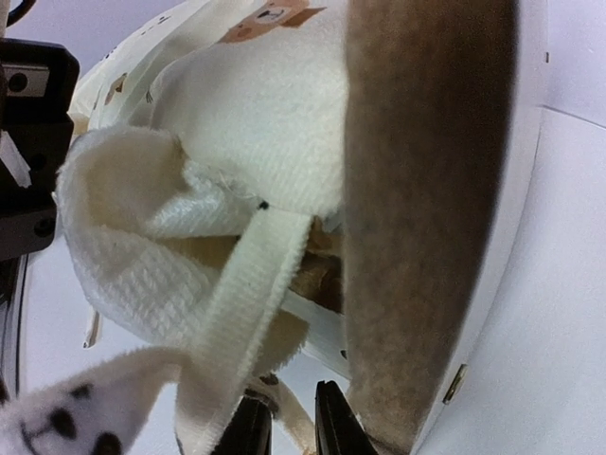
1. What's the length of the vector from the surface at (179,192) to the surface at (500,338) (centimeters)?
19.2 cm
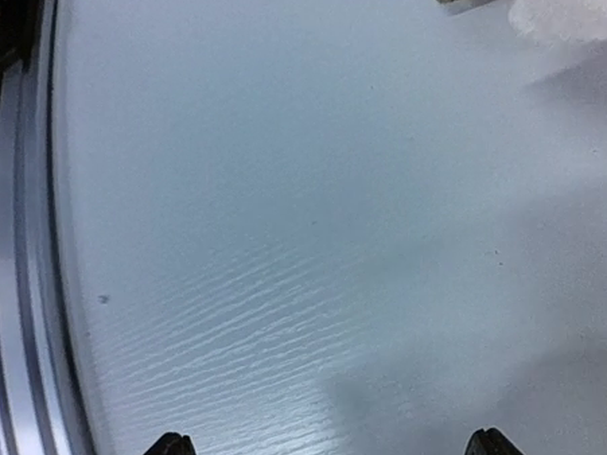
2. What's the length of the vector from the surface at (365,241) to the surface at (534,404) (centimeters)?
8.9 cm
